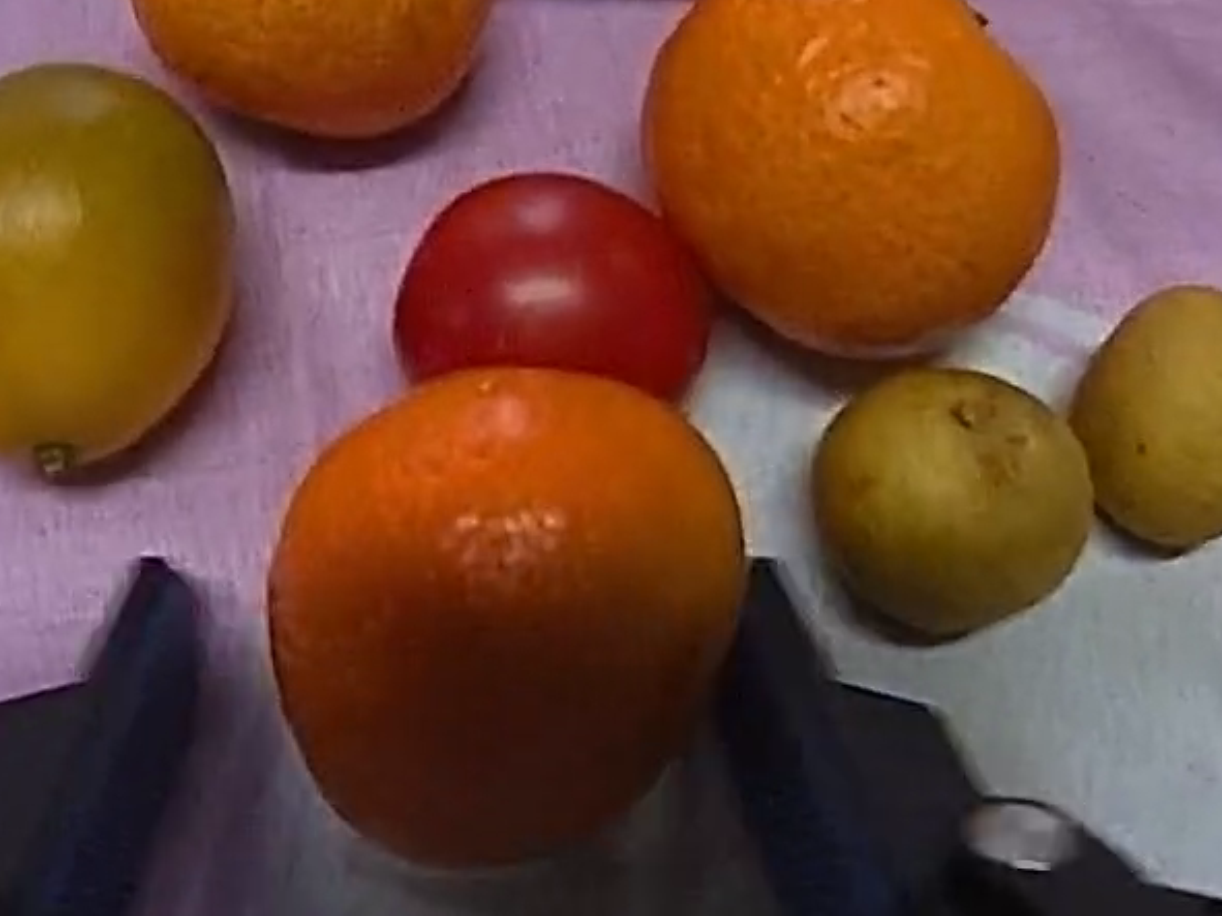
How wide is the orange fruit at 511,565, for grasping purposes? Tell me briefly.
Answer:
In reality, the orange fruit at 511,565 is 3.7 centimetres wide.
